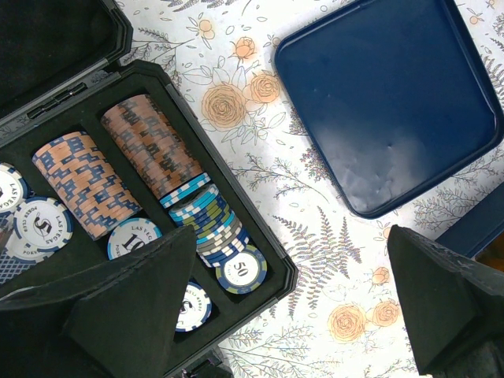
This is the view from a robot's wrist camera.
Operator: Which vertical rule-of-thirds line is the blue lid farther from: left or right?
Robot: left
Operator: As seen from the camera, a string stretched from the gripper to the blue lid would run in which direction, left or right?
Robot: right
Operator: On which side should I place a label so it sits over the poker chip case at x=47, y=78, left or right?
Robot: left
